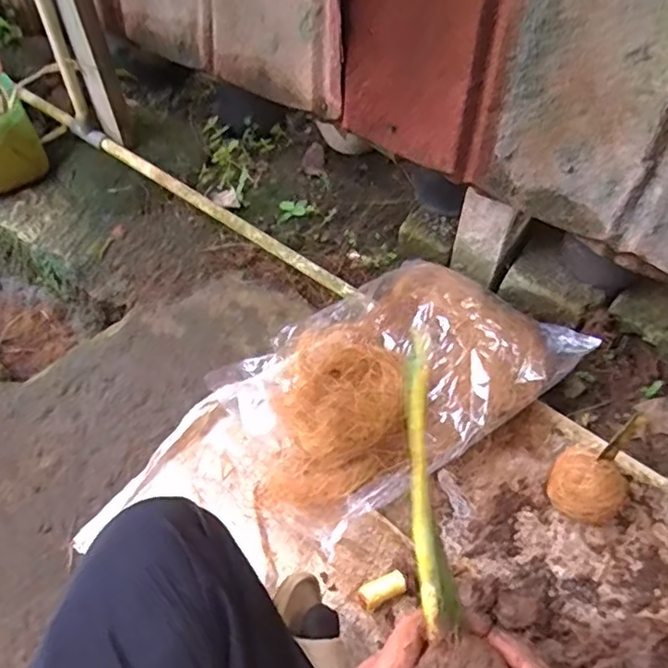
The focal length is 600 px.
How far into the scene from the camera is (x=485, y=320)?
810 millimetres

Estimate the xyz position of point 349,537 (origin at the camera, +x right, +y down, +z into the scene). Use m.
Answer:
(0.019, 0.253, 0.745)

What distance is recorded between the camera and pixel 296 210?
3.649ft

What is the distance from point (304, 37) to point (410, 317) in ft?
1.288

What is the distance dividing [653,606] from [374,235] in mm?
700

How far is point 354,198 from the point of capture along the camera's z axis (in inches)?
45.22

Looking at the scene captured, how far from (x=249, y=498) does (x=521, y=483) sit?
13.97 inches

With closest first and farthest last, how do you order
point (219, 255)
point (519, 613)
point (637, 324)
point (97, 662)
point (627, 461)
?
point (97, 662) → point (519, 613) → point (627, 461) → point (637, 324) → point (219, 255)

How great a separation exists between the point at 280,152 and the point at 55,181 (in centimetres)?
44.6

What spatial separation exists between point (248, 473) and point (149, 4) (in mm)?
730

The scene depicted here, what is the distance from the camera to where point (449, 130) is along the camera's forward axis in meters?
0.734

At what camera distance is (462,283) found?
34.61 inches

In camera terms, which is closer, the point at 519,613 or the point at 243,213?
the point at 519,613

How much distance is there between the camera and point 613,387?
87.3 centimetres

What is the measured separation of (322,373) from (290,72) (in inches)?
17.25

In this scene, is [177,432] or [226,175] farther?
[226,175]

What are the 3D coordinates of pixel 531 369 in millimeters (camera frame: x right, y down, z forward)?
(258, 46, 782)

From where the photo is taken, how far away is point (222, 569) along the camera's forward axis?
505 millimetres

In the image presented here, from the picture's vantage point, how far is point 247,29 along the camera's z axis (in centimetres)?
84.8

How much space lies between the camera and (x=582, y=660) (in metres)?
0.633

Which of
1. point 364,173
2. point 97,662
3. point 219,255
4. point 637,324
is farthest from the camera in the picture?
point 364,173

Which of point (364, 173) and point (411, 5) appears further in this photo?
point (364, 173)

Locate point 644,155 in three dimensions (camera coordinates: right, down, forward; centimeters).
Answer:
(30.8, -17.7, 59.4)
